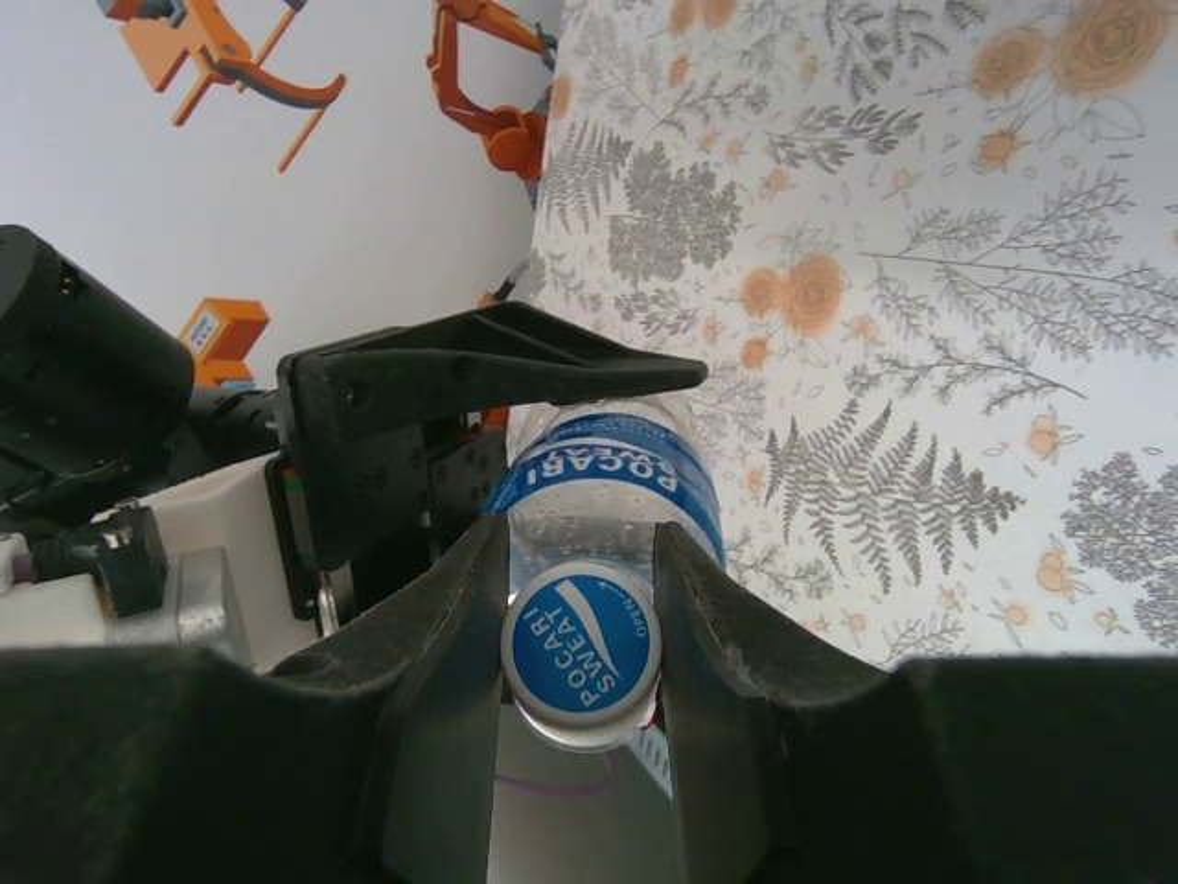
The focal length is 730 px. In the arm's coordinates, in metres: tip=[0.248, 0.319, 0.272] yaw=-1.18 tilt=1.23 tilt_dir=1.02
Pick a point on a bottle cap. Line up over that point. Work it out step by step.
Bottle cap: at (582, 651)
Where the gripper would land: (1152, 488)
Gap right in the image ≈ 0.022 m (measured parallel to the ground, though from here the point appears left of the landing spot)
Gap up in the image ≈ -0.017 m
Image right, in the arm's axes = (cos(yaw), sin(yaw)) = (cos(-1.18), sin(-1.18)) = (0.381, -0.925)
Image up, in the arm's axes = (-sin(yaw), cos(yaw)) = (0.925, 0.381)
Move = gap right × image right + gap up × image up = 0.022 × (0.381, -0.925) + (-0.017) × (0.925, 0.381) = (-0.007, -0.027) m
Goal = tip + move = (0.248, 0.319) + (-0.007, -0.027) = (0.241, 0.292) m
Distance to move = √((-0.007)² + (-0.027)²) = 0.028 m
Lined up already (within 0.02 m)? 0.028 ≥ 0.02, so no
